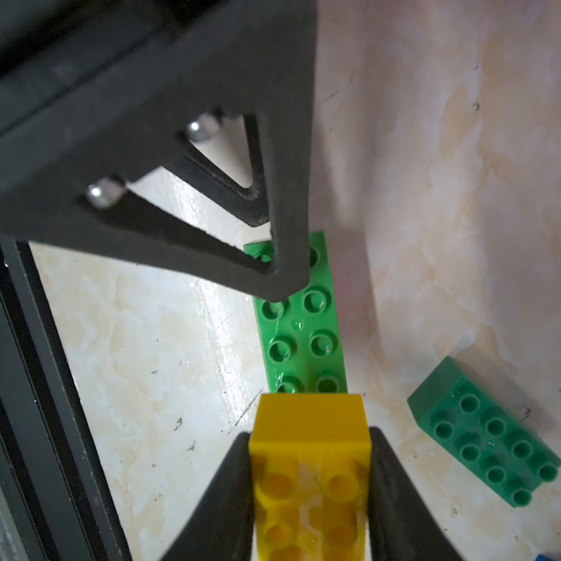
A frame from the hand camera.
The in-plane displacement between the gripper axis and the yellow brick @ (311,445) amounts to 1 mm to the left and 14 mm up.
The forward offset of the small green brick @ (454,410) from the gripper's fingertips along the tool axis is 43 mm.
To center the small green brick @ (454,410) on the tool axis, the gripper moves 65 mm to the right and 31 mm down.
